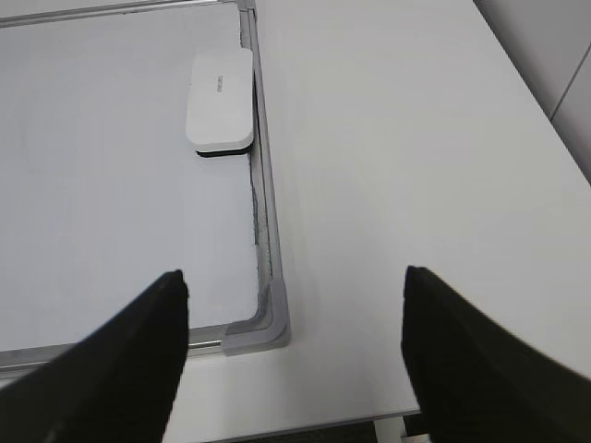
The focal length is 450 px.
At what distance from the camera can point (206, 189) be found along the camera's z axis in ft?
1.315

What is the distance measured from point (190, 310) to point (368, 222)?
15.8 cm

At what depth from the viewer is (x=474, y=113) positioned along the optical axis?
445 mm

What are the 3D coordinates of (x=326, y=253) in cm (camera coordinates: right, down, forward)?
(2.3, 3.9, 36.4)

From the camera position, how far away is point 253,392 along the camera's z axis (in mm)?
307

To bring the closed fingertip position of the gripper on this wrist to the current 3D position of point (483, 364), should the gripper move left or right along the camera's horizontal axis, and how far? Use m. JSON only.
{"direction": "right", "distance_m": 0.032}

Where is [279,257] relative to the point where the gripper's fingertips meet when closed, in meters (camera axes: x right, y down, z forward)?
(-0.013, 0.016, 0.238)

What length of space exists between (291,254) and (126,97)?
257 mm

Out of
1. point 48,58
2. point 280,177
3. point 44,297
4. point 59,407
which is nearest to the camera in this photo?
point 59,407

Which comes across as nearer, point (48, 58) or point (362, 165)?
point (362, 165)

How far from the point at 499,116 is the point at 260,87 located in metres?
0.240

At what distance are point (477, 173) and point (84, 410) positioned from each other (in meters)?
0.393

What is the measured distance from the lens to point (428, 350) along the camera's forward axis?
102 mm

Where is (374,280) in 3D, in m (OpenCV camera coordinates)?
(0.059, 0.058, 0.350)

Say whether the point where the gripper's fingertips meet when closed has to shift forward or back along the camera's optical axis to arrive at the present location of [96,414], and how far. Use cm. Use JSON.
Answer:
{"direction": "back", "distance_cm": 5.4}

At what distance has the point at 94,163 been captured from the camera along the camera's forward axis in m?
0.425

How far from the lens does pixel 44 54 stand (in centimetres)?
52.5

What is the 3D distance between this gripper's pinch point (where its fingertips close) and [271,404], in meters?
0.211

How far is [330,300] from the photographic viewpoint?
0.341m

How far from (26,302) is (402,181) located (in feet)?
1.046

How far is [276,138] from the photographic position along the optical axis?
437 millimetres

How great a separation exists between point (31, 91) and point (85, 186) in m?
0.160

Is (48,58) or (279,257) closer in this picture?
(279,257)

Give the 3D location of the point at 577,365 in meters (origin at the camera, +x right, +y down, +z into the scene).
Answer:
(0.188, 0.108, 0.307)

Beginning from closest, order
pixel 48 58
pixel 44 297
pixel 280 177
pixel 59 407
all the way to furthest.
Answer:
pixel 59 407 < pixel 44 297 < pixel 280 177 < pixel 48 58

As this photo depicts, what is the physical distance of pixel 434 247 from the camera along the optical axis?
0.363 meters
